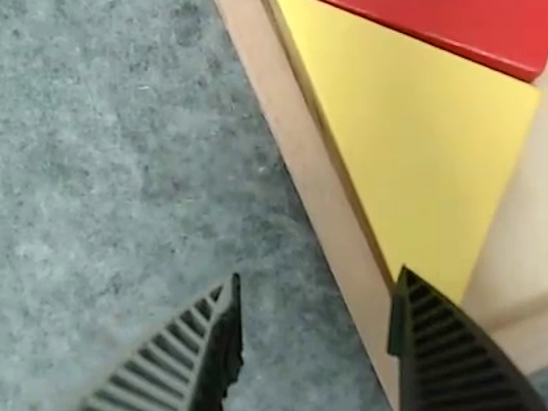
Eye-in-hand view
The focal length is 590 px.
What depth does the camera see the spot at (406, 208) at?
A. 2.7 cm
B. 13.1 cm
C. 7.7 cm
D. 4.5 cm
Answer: B
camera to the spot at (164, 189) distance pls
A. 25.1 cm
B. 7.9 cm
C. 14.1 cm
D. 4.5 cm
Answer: C
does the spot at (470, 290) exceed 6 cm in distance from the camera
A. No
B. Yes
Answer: B
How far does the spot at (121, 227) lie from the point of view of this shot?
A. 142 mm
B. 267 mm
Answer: A
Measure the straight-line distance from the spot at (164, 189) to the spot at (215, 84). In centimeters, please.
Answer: 2.7 cm
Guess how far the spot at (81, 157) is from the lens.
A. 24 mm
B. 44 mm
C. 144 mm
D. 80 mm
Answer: C
